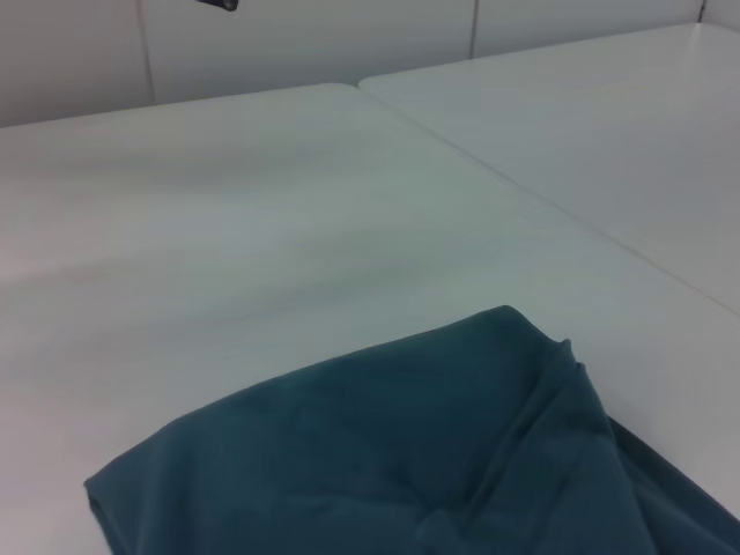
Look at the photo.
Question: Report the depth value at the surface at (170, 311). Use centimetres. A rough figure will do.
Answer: ~43 centimetres

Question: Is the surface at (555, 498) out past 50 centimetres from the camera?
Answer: nope

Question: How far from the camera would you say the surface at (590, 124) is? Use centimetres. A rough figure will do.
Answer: ~72 centimetres

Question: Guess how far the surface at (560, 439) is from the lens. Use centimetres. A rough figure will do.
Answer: ~31 centimetres

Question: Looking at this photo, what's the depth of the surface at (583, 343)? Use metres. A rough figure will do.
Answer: ~0.41 metres

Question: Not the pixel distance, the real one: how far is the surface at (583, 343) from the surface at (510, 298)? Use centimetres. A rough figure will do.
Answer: ~6 centimetres

